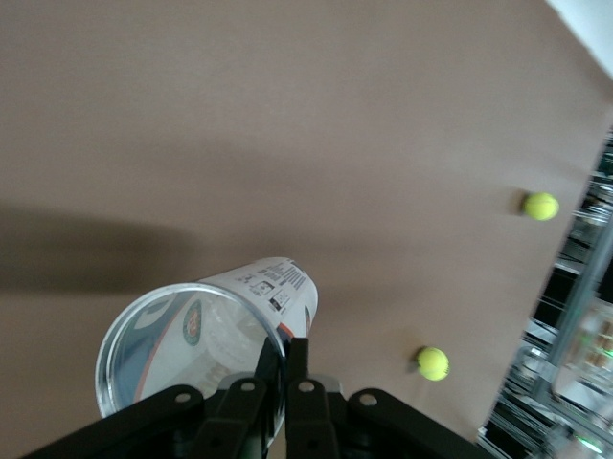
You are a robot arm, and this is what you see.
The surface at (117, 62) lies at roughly 0.322 m from the camera.
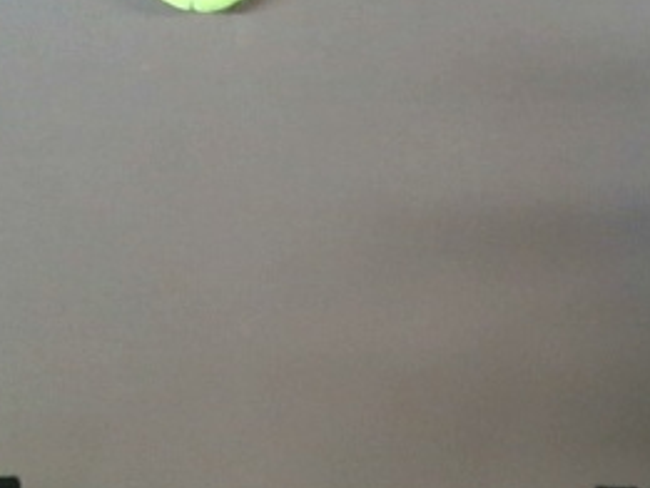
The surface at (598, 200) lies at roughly 0.592 m from the camera.
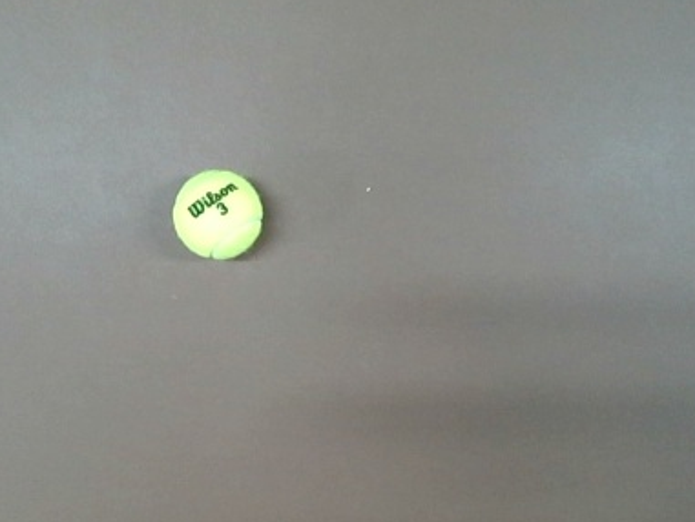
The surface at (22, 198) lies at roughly 0.570 m from the camera.
